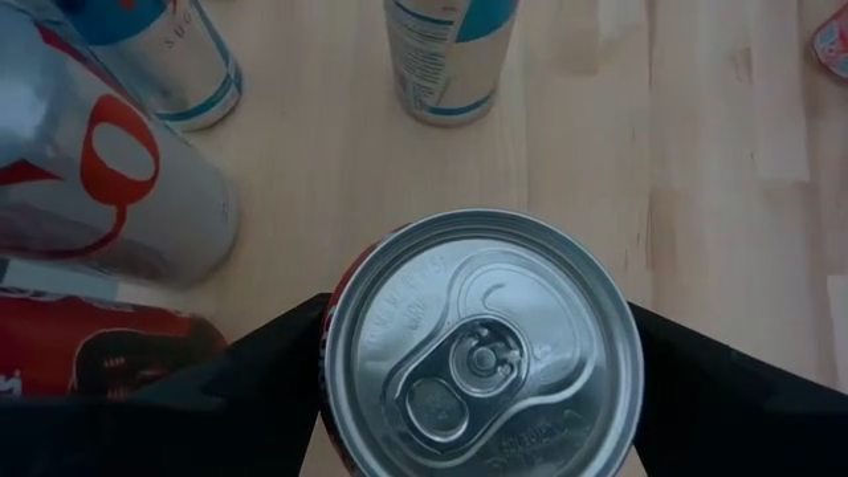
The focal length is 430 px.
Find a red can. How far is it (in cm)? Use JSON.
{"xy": [86, 346], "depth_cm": 10.5}
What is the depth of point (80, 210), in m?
0.117
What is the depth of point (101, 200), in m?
0.121
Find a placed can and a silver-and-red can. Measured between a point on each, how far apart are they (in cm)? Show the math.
Placed can: at (484, 376), depth ≈ 6.9 cm
Silver-and-red can: at (119, 203), depth ≈ 12.7 cm
Offset in the image plane ≈ 10.7 cm
Depth offset = 12.7 - 6.9 = 5.8 cm
Straight-line distance = sqrt(offset in the image plane^2 + depth offset^2) = sqrt(10.7^2 + 5.8^2) = 12.2 cm
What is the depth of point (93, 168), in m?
0.115
